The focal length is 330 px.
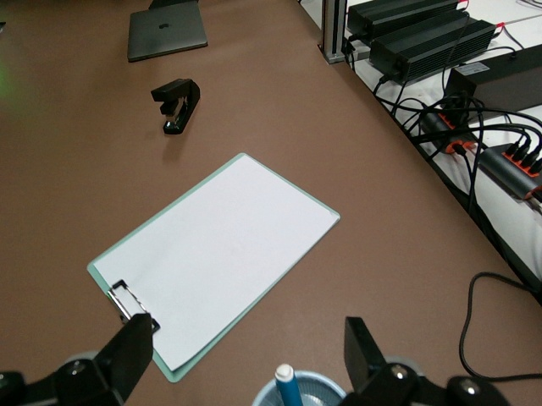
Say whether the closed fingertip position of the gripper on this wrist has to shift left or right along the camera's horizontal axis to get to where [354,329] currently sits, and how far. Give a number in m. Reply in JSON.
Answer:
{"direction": "right", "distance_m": 0.044}

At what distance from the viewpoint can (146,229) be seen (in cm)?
49.9

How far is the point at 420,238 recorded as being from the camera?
451mm

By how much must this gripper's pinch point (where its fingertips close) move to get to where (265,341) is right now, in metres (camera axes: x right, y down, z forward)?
(0.002, 0.101, 0.220)

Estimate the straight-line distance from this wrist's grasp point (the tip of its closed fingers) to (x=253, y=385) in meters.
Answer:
0.24

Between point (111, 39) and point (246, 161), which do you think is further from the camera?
point (111, 39)

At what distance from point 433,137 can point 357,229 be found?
22.3 cm

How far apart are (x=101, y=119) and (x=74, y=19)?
2.101 feet

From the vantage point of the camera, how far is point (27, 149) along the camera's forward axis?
652 mm

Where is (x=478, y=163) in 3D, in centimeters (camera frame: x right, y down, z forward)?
(34.0, -6.8, 53.7)

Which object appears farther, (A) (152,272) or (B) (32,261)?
(B) (32,261)

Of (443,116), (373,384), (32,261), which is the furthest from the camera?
(443,116)

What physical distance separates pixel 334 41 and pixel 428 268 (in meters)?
0.57

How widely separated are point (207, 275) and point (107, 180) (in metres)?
0.28

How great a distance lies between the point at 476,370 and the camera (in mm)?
345

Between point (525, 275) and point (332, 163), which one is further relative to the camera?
point (332, 163)

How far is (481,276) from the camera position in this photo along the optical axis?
410 millimetres

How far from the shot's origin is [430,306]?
0.39 meters

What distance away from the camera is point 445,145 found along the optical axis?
0.55 m

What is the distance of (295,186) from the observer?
52.9 cm

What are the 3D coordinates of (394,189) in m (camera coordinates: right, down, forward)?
(0.188, -0.023, 0.508)

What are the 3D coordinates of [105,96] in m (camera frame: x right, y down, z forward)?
(-0.387, -0.249, 0.751)

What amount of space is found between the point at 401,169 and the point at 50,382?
1.729ft

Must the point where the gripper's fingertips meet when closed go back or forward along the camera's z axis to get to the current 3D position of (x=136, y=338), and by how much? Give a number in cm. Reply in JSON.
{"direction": "back", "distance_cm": 3.1}

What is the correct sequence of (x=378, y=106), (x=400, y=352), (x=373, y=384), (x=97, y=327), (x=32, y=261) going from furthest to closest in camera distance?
(x=378, y=106) > (x=32, y=261) > (x=97, y=327) > (x=400, y=352) > (x=373, y=384)

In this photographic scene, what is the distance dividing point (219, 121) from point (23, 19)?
3.219ft

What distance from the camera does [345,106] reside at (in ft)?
2.14
